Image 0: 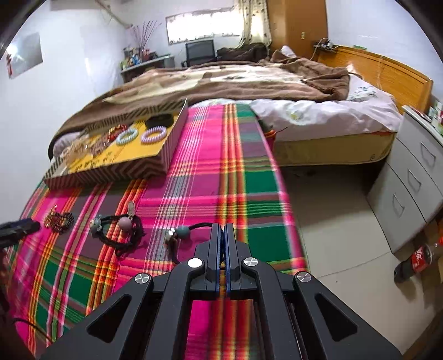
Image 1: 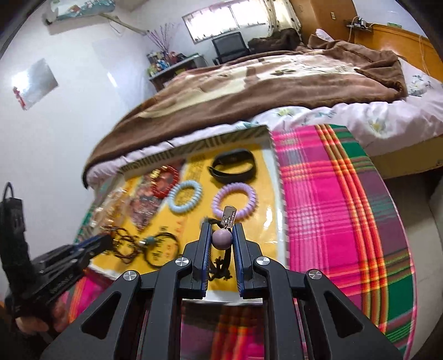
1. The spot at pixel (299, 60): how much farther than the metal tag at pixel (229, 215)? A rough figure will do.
723 mm.
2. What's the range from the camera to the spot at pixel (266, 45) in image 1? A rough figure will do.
1475 mm.
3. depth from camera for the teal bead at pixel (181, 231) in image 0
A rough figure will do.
147 mm.
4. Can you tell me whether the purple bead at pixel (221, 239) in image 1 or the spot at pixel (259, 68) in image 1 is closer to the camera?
The purple bead at pixel (221, 239) in image 1.
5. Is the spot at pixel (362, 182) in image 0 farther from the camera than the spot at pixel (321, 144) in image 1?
Yes.
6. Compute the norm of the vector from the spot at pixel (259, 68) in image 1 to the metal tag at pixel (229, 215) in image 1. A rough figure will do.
1053 mm.
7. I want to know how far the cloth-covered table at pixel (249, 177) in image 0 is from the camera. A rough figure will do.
203 mm.
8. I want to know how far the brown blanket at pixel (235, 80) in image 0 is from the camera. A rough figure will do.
815 mm.
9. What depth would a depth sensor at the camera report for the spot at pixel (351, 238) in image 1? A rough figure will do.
122 mm.
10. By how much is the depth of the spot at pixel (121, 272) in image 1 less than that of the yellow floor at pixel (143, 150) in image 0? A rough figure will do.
86 mm.
